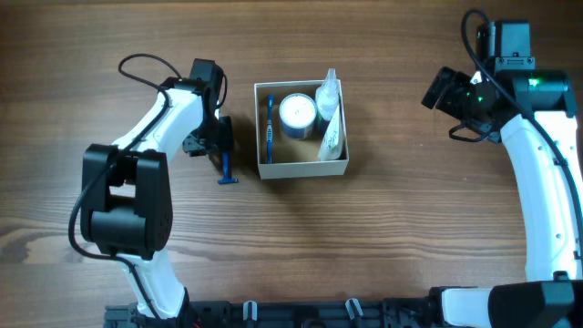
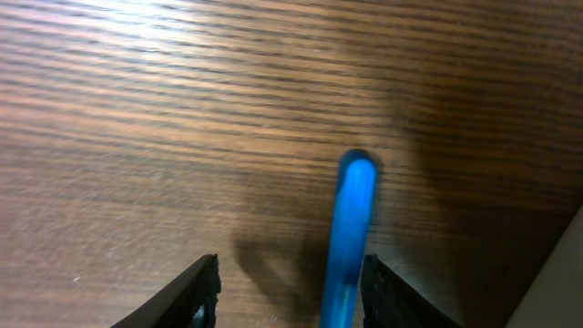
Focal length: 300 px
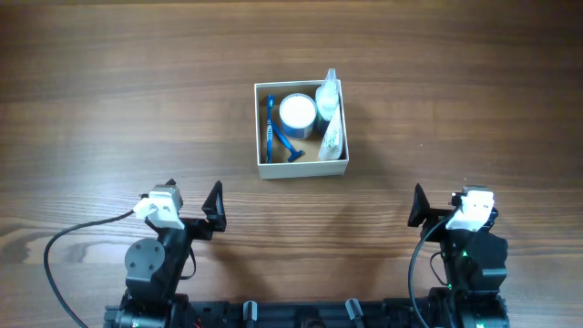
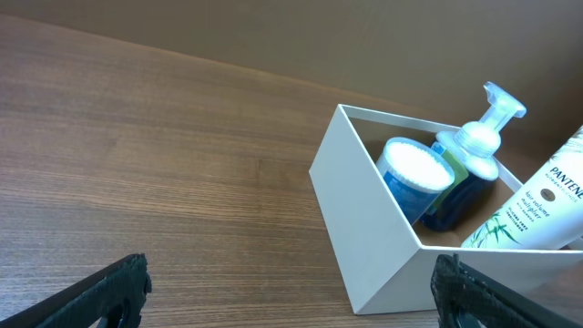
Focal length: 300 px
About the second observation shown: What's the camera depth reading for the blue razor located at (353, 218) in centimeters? 9.3 centimetres.
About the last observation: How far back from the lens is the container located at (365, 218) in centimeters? 25.2 centimetres.
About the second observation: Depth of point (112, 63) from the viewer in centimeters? 8.3 centimetres.
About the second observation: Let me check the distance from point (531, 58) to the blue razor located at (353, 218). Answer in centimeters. 6.9 centimetres.
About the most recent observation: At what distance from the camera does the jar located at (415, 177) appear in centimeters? 30.0 centimetres.
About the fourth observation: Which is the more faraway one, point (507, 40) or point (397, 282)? Point (507, 40).
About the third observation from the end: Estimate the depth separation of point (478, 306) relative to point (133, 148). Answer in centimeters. 3.0 centimetres.
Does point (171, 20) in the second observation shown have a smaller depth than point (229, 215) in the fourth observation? Yes.
